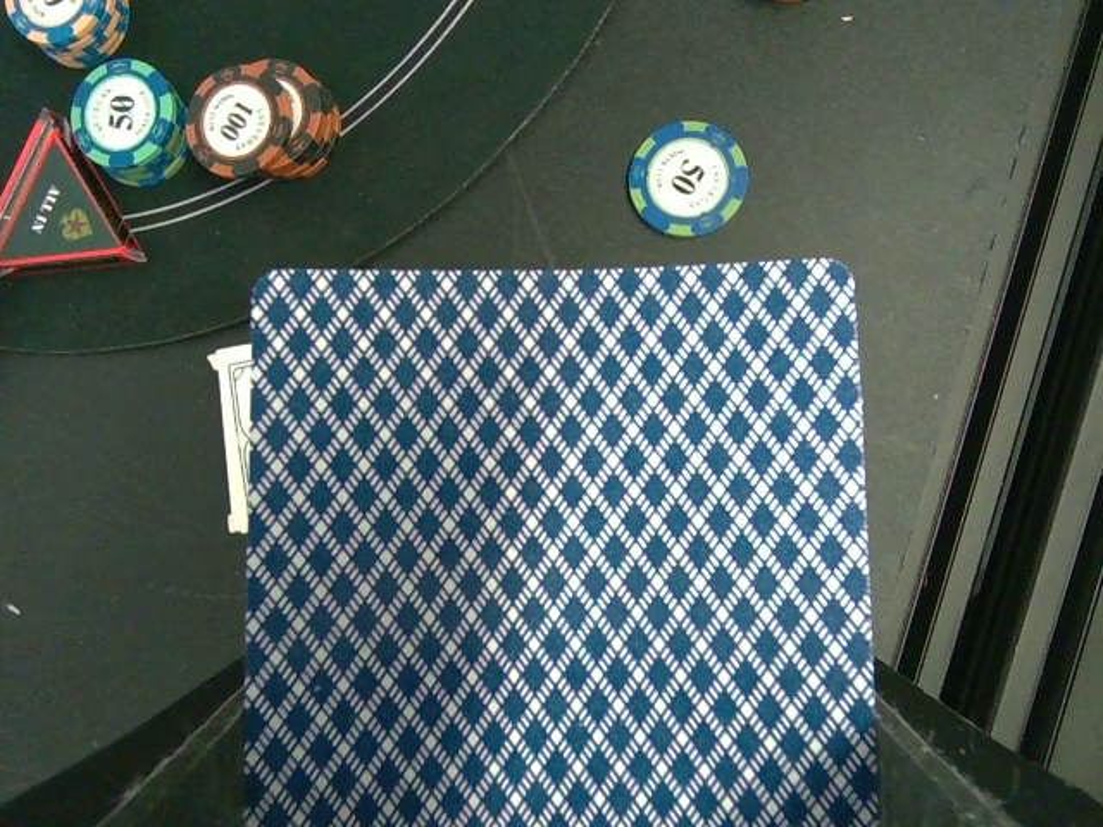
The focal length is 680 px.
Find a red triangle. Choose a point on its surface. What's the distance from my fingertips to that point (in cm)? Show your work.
Where the fingertips would meet: pixel (557, 652), depth ≈ 9.6 cm
Red triangle: pixel (62, 223), depth ≈ 25.6 cm
Forward = object depth − fingertip depth = 25.6 − 9.6 = 16.0 cm
Right of the fingertips ≈ -18.8 cm
Down from the fingertips ≈ -10.8 cm
Total distance = √(forward² + right² + down²) = √(16.0² + (-18.8)² + (-10.8)²) = 26.9 cm
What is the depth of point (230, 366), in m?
0.23
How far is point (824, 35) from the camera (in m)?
0.23
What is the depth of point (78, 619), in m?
0.26
